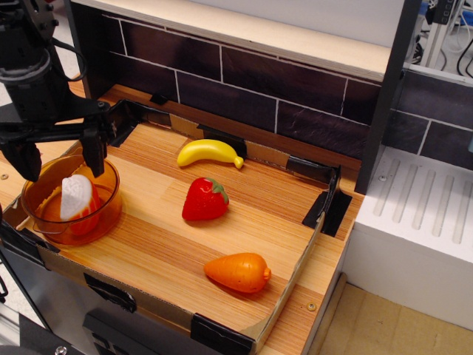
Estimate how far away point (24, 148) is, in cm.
36.8
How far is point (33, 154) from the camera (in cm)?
38.6
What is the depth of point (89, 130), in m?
0.35
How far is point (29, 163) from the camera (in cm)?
37.6
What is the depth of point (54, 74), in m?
0.34
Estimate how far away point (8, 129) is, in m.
0.35
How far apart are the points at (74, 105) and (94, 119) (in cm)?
1.9
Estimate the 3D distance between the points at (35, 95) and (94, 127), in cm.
5.1
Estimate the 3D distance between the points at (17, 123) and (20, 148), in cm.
2.8
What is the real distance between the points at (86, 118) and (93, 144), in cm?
2.1
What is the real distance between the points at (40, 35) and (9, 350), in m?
0.20
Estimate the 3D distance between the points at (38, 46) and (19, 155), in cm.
9.7
